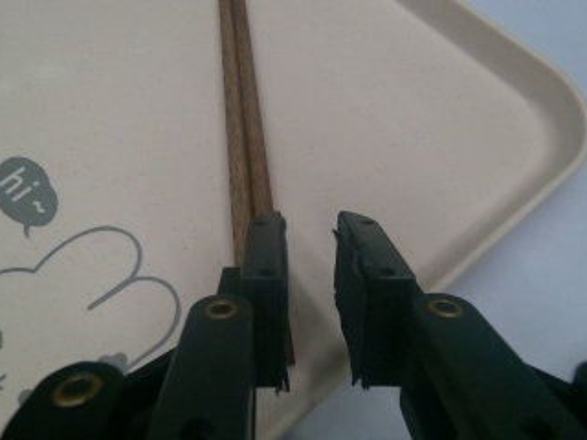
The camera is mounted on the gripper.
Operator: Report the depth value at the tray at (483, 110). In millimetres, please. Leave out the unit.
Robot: 159
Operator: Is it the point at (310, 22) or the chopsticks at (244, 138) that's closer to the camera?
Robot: chopsticks at (244, 138)
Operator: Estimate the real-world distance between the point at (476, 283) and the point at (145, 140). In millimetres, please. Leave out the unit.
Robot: 125
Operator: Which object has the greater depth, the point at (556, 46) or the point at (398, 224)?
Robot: point at (556, 46)
